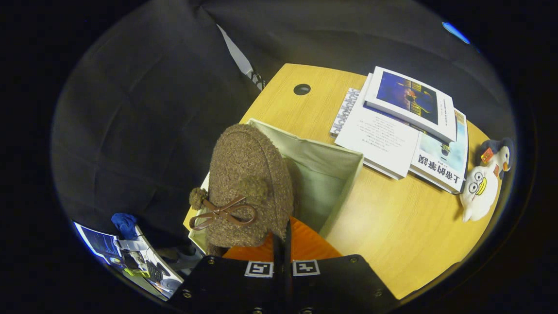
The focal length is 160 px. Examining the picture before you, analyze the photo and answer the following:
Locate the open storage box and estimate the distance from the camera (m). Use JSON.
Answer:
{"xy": [329, 179], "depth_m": 0.334}

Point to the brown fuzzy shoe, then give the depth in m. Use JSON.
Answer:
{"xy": [248, 184], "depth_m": 0.117}

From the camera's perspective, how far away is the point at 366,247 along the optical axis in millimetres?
264

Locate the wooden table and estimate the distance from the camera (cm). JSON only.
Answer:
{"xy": [404, 228], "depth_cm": 24.4}

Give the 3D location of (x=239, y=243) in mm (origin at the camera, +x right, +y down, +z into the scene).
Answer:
(-29, 70, 95)

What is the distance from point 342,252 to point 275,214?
29.7 cm

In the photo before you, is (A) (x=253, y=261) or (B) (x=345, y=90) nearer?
(A) (x=253, y=261)

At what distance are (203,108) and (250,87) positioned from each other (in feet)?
1.084

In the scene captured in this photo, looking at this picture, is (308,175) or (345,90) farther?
(345,90)

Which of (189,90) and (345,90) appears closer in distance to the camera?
(345,90)

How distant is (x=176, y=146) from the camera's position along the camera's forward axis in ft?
2.199

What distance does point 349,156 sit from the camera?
0.203m

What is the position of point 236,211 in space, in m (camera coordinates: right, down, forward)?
(-0.032, 0.047, 0.110)

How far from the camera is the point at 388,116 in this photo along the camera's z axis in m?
0.275

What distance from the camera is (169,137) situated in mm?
619

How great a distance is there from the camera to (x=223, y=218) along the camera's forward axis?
0.109 metres

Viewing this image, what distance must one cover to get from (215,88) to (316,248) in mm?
830

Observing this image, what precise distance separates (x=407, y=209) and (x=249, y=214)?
0.359 meters

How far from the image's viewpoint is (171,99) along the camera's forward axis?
53.6 cm

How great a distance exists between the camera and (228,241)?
0.320 ft
